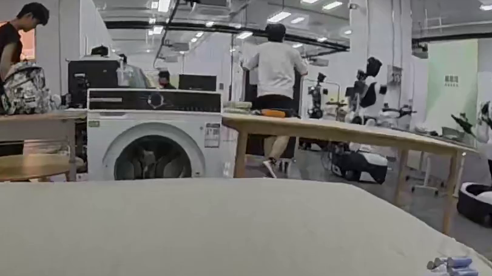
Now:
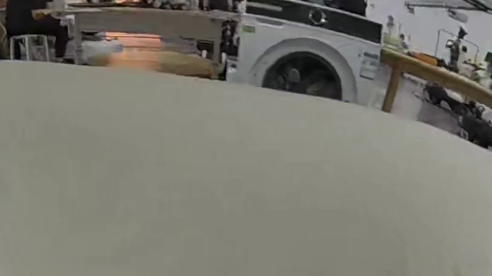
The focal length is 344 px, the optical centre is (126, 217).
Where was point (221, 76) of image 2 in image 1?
[76, 173]
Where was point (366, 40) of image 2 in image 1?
[206, 112]
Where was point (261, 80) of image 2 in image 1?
[112, 170]
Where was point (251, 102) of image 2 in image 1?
[79, 200]
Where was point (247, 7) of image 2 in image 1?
[90, 103]
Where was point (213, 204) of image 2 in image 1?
out of view
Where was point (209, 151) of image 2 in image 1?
[18, 260]
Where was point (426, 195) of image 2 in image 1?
[243, 253]
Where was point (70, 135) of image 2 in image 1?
out of view
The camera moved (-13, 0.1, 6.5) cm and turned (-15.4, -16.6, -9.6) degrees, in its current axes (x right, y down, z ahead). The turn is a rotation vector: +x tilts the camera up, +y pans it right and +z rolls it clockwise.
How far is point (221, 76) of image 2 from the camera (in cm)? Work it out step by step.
Match in image 1: (76, 173)
Lens distortion: too large to triangulate
Estimated depth ≈ 159.2 cm
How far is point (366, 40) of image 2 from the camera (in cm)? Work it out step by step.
Match in image 1: (206, 112)
Lens distortion: too large to triangulate
Estimated depth ≈ 101.7 cm
